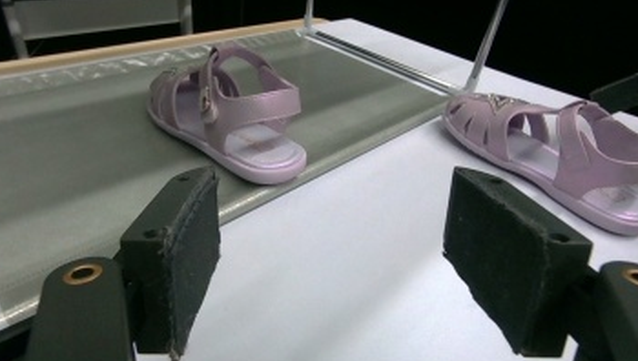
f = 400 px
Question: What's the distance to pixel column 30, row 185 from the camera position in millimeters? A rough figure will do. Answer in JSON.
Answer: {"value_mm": 247}

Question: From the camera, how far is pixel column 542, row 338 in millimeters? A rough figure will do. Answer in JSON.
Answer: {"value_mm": 76}

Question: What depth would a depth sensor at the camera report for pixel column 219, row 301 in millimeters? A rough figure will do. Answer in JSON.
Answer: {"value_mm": 204}

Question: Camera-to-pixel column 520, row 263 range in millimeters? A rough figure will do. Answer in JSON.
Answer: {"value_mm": 78}

